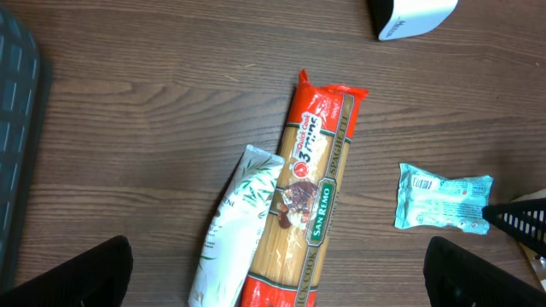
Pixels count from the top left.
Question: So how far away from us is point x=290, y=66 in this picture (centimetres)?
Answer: 35.8

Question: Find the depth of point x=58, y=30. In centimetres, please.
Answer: 31.8

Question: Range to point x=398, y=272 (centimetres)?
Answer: 36.6

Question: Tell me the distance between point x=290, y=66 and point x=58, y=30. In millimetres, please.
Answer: 276

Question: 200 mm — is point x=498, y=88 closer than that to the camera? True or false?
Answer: false

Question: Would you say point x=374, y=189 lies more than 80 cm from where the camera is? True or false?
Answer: false

